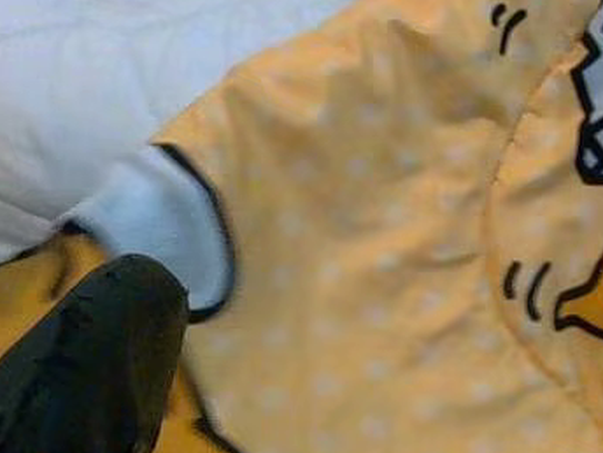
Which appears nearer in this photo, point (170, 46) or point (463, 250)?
point (463, 250)

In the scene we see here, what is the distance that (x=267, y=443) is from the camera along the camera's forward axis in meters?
0.29

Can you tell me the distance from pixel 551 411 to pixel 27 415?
0.959 ft

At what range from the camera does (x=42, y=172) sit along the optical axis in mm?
418

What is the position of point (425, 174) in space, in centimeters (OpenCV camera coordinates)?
(6.1, -2.6, 34.5)

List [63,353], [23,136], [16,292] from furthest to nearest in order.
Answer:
1. [23,136]
2. [16,292]
3. [63,353]

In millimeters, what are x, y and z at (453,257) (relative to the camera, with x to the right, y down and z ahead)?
(75, 15, 343)

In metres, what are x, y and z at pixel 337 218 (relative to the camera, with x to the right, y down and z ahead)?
(0.017, -0.004, 0.332)

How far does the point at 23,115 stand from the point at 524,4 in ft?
0.94

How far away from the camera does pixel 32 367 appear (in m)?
0.07

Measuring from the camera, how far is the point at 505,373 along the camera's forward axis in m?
0.32

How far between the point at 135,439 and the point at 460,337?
26.4 centimetres

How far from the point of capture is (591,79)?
0.33m

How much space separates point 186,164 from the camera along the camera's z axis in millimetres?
301

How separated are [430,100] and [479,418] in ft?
0.50

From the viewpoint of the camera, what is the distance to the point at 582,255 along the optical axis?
0.33 meters

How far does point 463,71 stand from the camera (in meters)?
0.34

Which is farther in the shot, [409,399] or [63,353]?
[409,399]

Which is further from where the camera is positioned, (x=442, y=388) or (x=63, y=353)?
(x=442, y=388)

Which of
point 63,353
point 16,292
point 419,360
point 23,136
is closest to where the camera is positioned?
point 63,353

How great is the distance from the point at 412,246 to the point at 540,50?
0.12 m

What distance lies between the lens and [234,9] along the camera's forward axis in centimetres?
45.4

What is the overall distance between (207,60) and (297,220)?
149 millimetres
